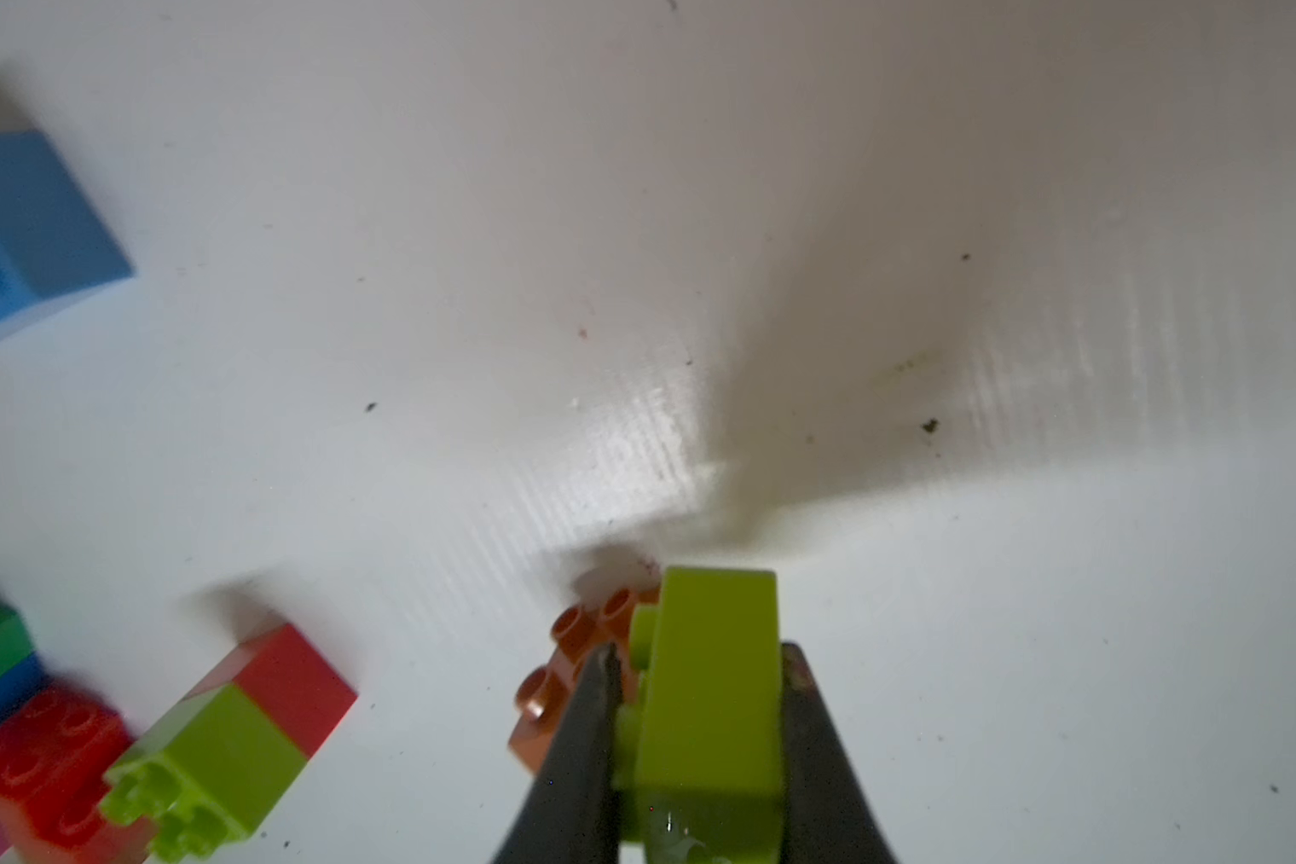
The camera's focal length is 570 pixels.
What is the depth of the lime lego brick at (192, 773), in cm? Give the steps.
True size ≈ 3.6 cm
Edges: (150, 729), (251, 833)
Size in the image = √((251 - 150)² + (833 - 729)²) = 145 px
Depth = focal length × true size / size in the image = 570 × 3.6 / 145 = 14.2 cm
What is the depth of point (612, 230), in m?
0.105
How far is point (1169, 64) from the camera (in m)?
0.082
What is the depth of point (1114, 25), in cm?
8.1
